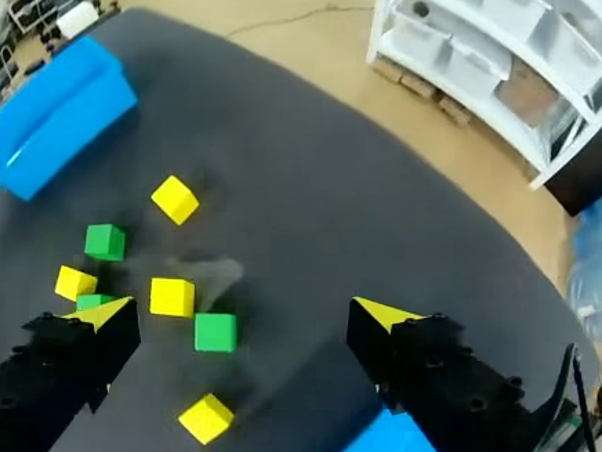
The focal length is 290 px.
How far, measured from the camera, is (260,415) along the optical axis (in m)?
0.21

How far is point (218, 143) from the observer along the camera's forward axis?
0.30 meters

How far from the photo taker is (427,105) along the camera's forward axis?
49.02 inches

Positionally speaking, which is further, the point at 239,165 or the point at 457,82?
the point at 457,82

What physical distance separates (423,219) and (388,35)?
1.34 metres

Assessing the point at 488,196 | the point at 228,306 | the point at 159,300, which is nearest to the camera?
the point at 159,300

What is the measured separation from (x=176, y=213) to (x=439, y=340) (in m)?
0.24

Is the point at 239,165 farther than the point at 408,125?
No

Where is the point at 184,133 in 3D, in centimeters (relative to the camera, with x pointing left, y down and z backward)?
(13.4, -10.8, -30.8)

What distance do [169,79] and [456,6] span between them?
3.749ft

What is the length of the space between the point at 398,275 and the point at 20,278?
0.44 meters

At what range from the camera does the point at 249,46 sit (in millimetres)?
1375

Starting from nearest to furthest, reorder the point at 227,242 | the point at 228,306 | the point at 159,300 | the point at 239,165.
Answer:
the point at 159,300 → the point at 228,306 → the point at 227,242 → the point at 239,165

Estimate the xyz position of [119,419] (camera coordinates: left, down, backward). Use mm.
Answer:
(164, 197, -197)

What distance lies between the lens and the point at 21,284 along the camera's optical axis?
0.23 metres

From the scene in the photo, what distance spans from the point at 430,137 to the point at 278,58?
85.4 centimetres

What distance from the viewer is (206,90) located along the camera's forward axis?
1.090ft

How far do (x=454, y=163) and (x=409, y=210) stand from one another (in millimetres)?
1067

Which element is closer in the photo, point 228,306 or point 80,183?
point 228,306

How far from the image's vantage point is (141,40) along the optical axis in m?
0.38

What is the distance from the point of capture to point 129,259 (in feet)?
0.84

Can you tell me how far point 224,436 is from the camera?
203 millimetres

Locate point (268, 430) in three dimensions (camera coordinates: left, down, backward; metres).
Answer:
(0.020, 0.178, -0.207)
